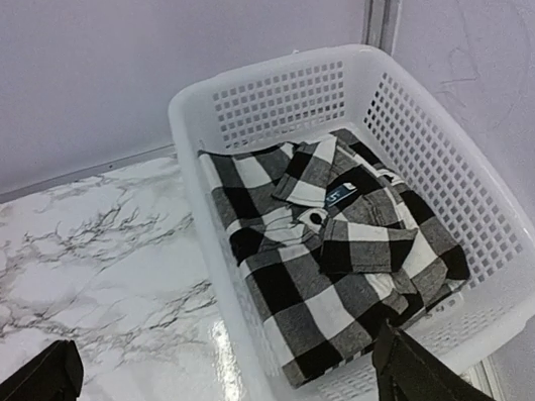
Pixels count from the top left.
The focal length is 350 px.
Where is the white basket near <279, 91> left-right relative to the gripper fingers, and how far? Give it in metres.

right: 0.072

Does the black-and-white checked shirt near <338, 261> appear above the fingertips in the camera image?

Yes

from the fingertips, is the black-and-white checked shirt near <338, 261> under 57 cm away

Yes

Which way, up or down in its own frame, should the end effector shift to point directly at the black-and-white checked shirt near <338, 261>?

down

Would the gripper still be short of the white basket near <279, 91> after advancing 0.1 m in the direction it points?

Yes

